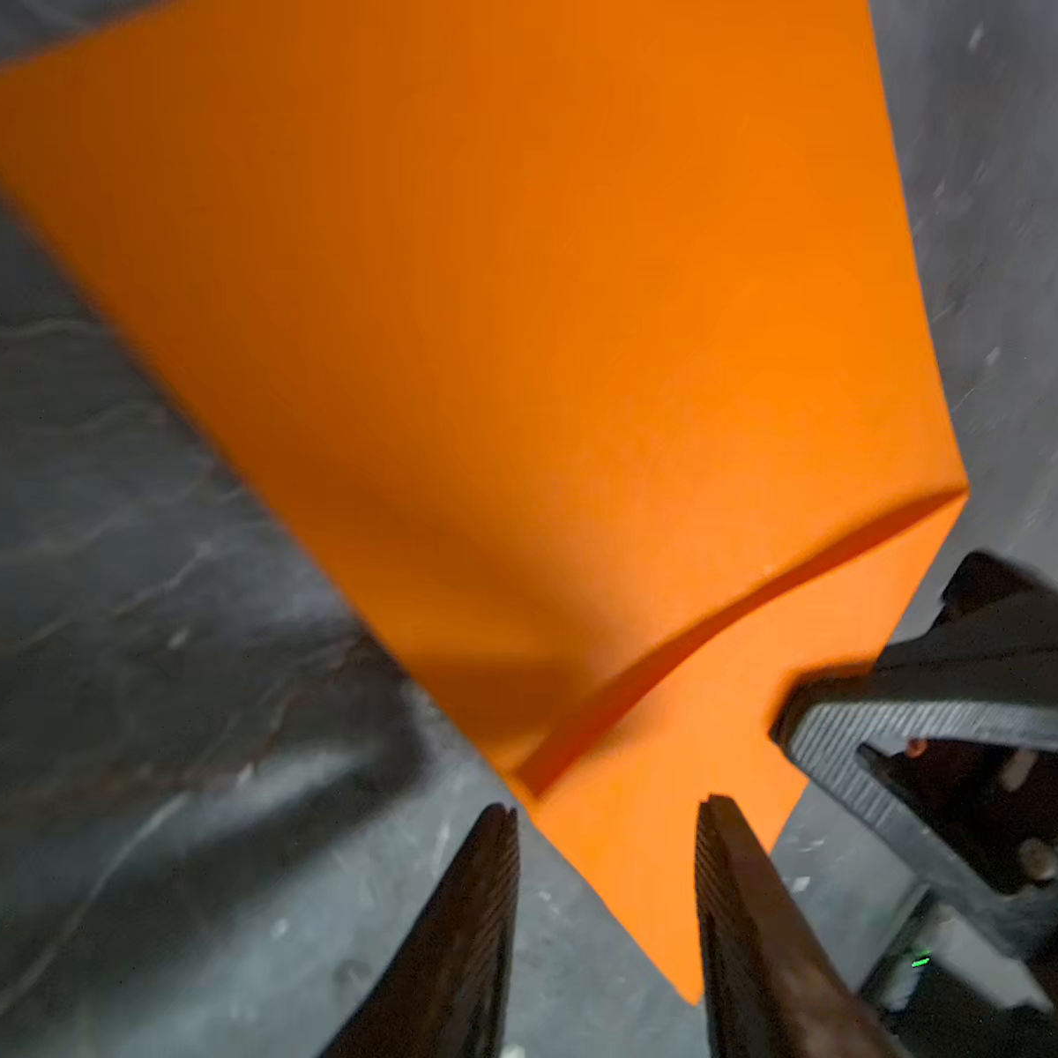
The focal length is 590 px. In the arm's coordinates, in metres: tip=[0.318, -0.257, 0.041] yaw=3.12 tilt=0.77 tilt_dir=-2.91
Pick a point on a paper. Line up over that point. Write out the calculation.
Paper: pixel (495, 366)
Where the gripper would land: (554, 801)
Gap right in the picture ≈ -0.006 m
Gap up in the picture ≈ 0.070 m
Picture right, in the arm's axes = (cos(yaw), sin(yaw)) = (cos(3.12), sin(3.12)) = (-1.000, 0.022)
Picture up, in the arm's axes = (-sin(yaw), cos(yaw)) = (-0.022, -1.000)
Move = gap right × picture right + gap up × picture up = -0.006 × (-1.000, 0.022) + 0.070 × (-0.022, -1.000) = (0.004, -0.070) m
Target = tip + move = (0.318, -0.257) + (0.004, -0.070) = (0.322, -0.327) m
Distance to move = √(0.004² + (-0.070)²) = 0.070 m
Lined up already (within 0.02 m)? 0.070 ≥ 0.02, so no
